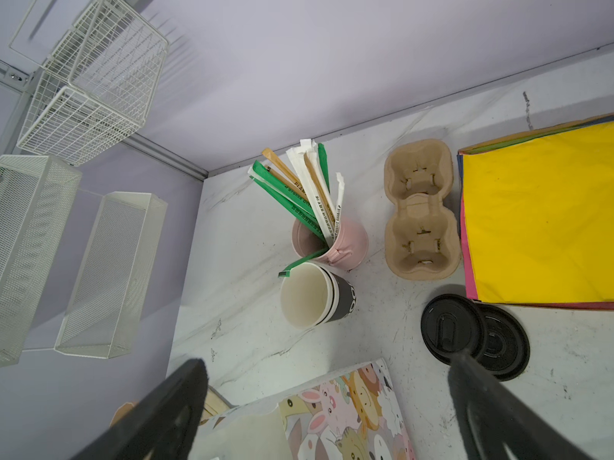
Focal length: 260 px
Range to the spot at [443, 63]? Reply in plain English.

The spot at [443, 63] is at a depth of 41.5 centimetres.

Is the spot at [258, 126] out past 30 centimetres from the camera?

Yes.

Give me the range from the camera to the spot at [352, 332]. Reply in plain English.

The spot at [352, 332] is at a depth of 45.2 centimetres.

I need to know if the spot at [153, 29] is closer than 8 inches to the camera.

No.

